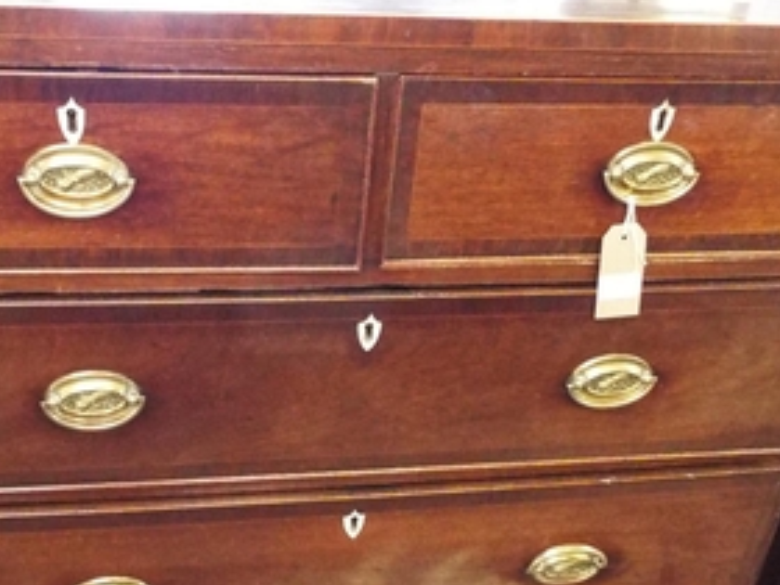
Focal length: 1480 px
Give the depth of the white paper auction tag @ column 622, row 268 relative to the camera.
1.27 m
Check whether pixel column 229, row 550 lies at a greater depth than the brass oval drawer handle @ column 76, row 174. Write 1 for yes and 0 for no.
1
Based on this photo, what's the distance between the mahogany chest of drawers @ column 293, row 346 and the brass oval drawer handle @ column 76, row 174?
0.24 m
Is the graduating drawer front @ column 307, row 385 in excess of 3 m from the lens? Write 1 for yes and 0 for no.
0
Taking depth into account, what's the distance between the white paper auction tag @ column 622, row 268 and the graduating drawer front @ column 307, row 385?
0.29 m
How far apart are pixel column 447, row 338 and pixel column 344, row 18 in real space, point to point?
0.30 m
